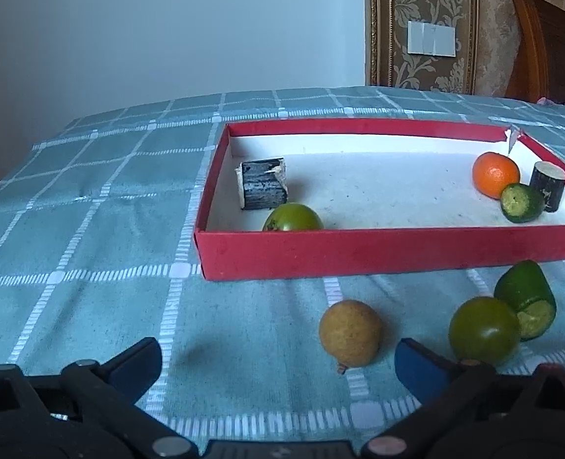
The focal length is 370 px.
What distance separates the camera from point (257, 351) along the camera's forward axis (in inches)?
6.47

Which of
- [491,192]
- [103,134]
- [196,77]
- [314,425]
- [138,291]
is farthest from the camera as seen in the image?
[196,77]

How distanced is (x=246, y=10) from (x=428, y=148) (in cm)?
61.4

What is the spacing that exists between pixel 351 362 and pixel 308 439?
0.038 m

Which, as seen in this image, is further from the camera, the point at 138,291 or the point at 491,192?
the point at 491,192

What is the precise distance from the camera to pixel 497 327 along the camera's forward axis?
13.2 cm

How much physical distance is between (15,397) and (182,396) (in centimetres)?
8.7

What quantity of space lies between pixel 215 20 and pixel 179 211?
646 mm

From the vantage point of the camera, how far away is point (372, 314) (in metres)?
0.153

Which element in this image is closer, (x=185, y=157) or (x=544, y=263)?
(x=544, y=263)

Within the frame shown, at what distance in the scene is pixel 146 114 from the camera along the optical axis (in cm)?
54.7

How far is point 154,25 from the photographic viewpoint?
68.6 cm

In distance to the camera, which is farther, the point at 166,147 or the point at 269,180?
the point at 166,147

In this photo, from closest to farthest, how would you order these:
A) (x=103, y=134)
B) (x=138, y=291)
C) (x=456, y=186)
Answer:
1. (x=138, y=291)
2. (x=456, y=186)
3. (x=103, y=134)

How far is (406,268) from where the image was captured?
20.3cm

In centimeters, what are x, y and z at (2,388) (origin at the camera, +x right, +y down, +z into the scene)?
(-7.3, 4.0, 6.8)

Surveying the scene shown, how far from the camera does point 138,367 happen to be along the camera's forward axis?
0.369 feet

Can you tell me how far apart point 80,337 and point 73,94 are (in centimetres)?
73.4

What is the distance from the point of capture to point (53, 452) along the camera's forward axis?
4.7 centimetres

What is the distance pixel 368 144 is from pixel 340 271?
0.620ft

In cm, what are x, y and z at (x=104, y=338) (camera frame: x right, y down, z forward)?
(-9.4, 5.6, 17.1)

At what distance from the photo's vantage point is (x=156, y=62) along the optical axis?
2.404 feet

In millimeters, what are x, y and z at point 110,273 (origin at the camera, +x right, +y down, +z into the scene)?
(-111, 27, 217)
